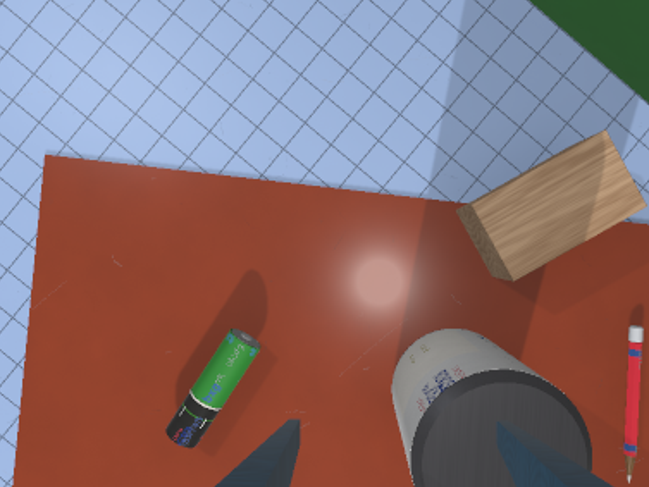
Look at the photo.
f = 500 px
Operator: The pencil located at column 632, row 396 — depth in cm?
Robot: 28.7
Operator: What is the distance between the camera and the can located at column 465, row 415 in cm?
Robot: 19.2
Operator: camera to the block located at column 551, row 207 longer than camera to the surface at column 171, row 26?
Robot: No.
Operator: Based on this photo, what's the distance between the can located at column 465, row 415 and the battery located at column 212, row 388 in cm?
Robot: 15.4
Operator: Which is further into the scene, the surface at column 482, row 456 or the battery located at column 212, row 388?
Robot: battery located at column 212, row 388
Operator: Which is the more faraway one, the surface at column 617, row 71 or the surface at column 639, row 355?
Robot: surface at column 617, row 71
